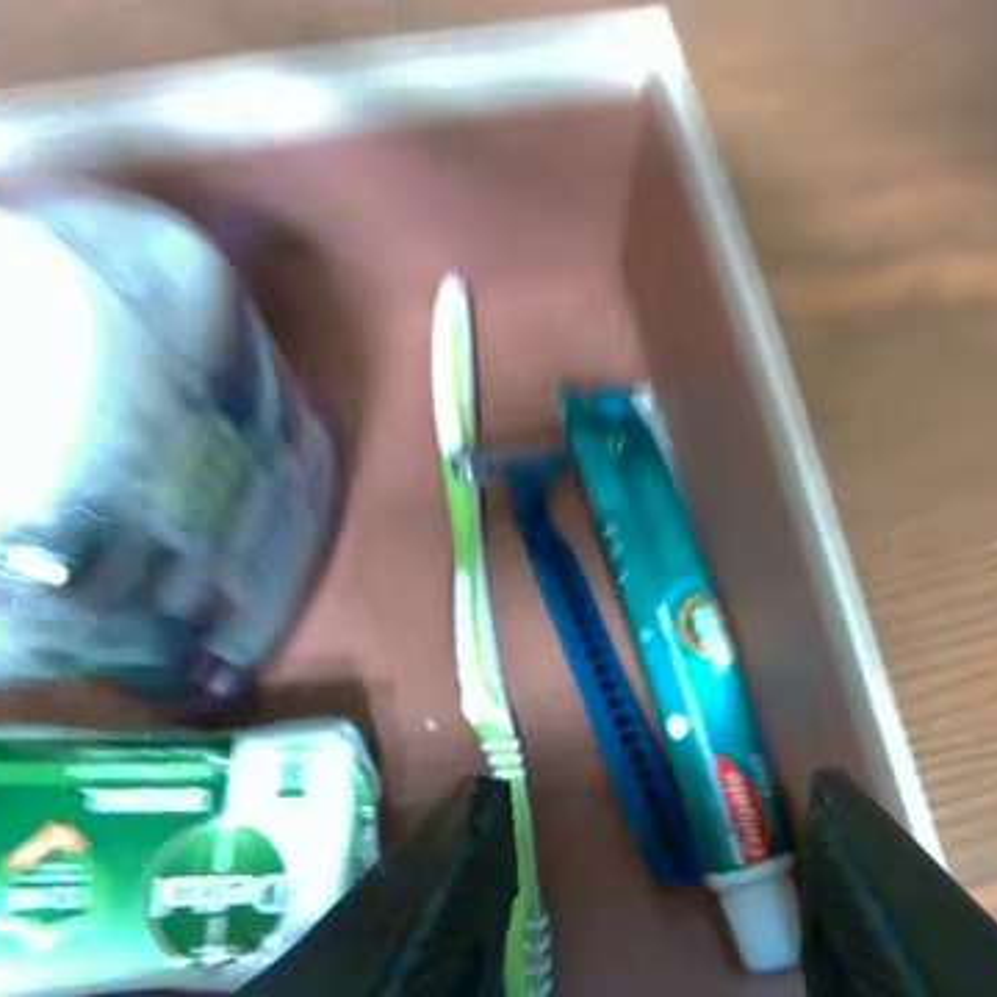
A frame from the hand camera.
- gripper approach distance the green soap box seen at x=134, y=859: 5.6 cm
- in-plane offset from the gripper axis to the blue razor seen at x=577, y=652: 1.4 cm to the left and 6.1 cm down
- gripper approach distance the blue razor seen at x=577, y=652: 11.5 cm
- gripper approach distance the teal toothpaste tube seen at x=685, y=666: 10.2 cm
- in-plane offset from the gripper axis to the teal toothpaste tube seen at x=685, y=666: 1.2 cm to the right and 5.6 cm down
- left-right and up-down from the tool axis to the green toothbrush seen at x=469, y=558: 4.2 cm to the left and 4.3 cm down
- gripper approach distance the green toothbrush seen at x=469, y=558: 13.0 cm
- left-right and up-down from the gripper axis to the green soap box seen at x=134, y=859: 9.9 cm to the left and 6.9 cm down
